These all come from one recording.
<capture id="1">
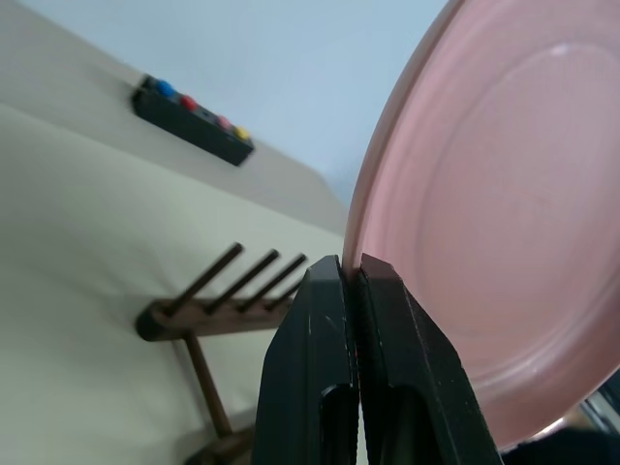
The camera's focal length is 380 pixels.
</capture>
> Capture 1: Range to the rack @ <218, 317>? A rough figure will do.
About 282 mm
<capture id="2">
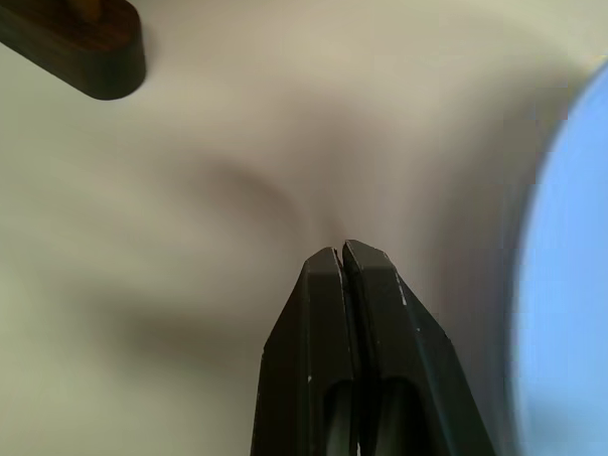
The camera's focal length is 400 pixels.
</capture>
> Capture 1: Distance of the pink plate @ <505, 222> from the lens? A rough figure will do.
About 143 mm
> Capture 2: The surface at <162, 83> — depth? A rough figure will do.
About 113 mm
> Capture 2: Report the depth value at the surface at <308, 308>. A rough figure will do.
About 67 mm
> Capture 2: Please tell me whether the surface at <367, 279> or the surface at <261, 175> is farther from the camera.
The surface at <261, 175>
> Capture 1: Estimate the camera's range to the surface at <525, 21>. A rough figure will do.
About 114 mm
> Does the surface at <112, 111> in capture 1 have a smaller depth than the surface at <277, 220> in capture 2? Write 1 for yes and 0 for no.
0
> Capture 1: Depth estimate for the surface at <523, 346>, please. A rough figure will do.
About 190 mm
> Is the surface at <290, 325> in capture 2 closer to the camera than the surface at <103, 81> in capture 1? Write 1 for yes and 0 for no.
1
